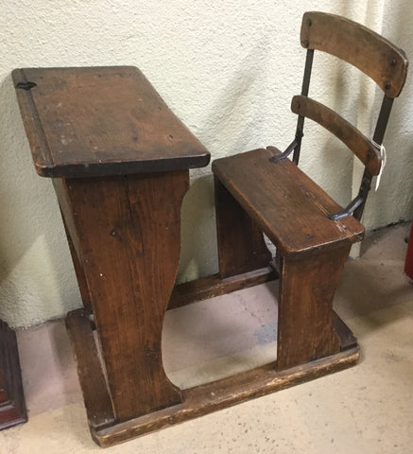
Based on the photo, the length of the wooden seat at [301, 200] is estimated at 0.86 m.
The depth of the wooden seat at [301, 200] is 1.89 m.
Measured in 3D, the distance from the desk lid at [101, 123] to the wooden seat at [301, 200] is 0.57 m.
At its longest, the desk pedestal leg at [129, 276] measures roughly 0.50 m.
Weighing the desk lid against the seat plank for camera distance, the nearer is the desk lid.
